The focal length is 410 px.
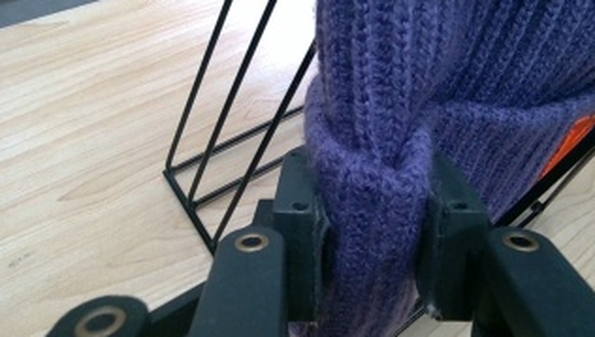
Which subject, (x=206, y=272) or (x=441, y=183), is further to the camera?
(x=206, y=272)

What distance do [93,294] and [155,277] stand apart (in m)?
0.032

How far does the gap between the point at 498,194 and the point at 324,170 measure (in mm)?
60

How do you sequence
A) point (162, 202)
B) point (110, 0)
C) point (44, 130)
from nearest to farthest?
point (162, 202) < point (44, 130) < point (110, 0)

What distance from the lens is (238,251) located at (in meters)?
0.069

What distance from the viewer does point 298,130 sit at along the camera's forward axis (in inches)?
11.56

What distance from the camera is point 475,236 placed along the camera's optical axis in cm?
7.0

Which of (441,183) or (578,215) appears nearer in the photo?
(441,183)

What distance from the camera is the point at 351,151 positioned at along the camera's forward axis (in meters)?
0.075

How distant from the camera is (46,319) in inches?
8.52

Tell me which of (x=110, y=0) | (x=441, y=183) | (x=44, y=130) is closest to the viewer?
(x=441, y=183)

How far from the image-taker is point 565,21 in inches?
3.65

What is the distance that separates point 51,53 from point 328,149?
32.8 cm

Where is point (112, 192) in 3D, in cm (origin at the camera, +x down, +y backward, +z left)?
(1.5, -25.8, 11.4)

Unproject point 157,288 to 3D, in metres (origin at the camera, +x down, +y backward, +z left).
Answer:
(0.065, -0.226, 0.075)

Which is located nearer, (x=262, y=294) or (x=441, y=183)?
(x=262, y=294)

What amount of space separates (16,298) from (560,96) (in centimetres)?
26.1

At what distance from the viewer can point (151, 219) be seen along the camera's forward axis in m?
0.249

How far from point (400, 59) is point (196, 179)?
19.4cm

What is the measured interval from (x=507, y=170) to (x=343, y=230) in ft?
0.162

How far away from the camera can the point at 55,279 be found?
22.8 cm

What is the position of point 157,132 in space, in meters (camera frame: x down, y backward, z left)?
(-0.025, -0.285, 0.096)

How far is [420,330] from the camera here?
21.8 cm
